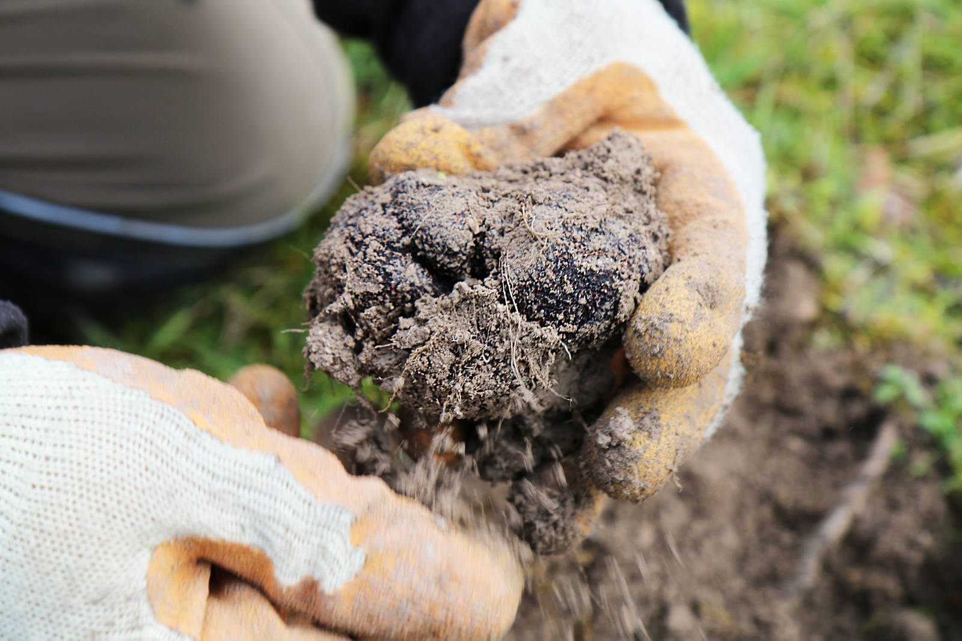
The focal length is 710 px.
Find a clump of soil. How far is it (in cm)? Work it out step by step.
Position in the image: (490, 307)
Edge pixels: (343, 437), (654, 172)
Span in pixels = sqrt((654 - 343)**2 + (437 - 172)**2) = 409 px
Physical span ~ 9.5 cm
Depth = focal length * physical span / span in pixels = 710 * 9.5 / 409 = 16.5 cm
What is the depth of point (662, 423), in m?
0.171
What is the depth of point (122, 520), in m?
0.146
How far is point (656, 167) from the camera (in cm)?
19.9
